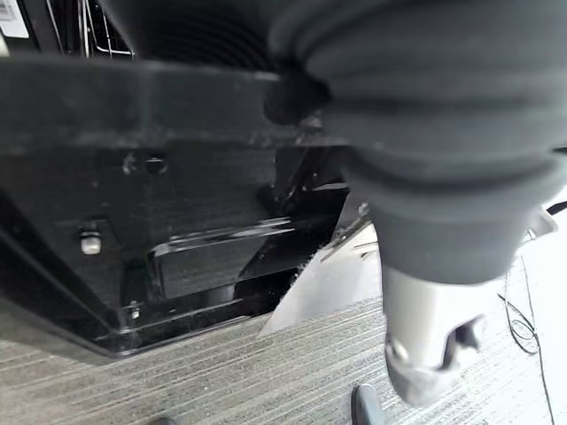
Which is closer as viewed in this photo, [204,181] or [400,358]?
[400,358]

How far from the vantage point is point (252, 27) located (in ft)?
0.21

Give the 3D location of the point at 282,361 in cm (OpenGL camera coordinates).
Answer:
(-1.2, -31.2, -64.2)

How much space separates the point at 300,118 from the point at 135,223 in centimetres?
7.7

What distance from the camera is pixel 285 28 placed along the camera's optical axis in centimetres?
5.4

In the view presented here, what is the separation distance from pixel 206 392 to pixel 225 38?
2.116 ft

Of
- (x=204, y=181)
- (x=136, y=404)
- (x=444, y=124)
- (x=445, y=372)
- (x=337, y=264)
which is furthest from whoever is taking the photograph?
(x=136, y=404)

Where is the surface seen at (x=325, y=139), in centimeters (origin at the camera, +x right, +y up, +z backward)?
(1.0, 2.3, -7.1)

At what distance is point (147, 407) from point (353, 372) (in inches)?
18.00

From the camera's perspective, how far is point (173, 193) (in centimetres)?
9.0

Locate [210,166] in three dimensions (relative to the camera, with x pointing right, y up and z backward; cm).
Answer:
(-2.2, 1.8, -8.0)

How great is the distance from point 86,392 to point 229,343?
0.27m

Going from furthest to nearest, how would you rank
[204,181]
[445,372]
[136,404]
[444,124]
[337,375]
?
[337,375]
[136,404]
[204,181]
[445,372]
[444,124]

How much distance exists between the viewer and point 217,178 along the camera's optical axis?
0.284ft

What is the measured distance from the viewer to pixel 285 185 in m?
0.10

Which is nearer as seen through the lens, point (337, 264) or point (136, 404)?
point (337, 264)

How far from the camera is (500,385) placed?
0.81 metres

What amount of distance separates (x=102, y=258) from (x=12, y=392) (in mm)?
591

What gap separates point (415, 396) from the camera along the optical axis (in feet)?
0.24

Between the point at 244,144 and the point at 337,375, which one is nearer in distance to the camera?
the point at 244,144

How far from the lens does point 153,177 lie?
8.0 centimetres

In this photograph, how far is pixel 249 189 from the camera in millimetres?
100

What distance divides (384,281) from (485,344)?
1059 mm
